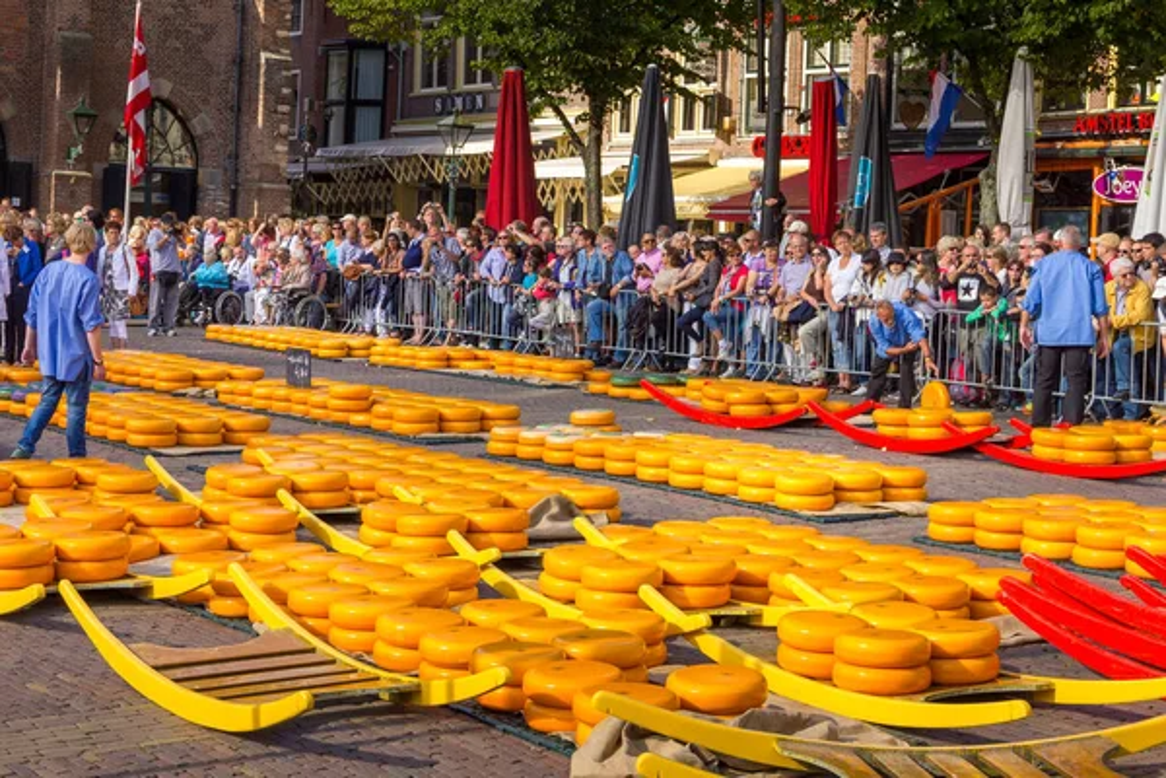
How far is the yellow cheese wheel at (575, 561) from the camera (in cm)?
925.0
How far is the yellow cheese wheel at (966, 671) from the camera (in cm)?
785.2
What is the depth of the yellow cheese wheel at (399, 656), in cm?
773.8
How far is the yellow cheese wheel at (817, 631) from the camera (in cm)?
789.3
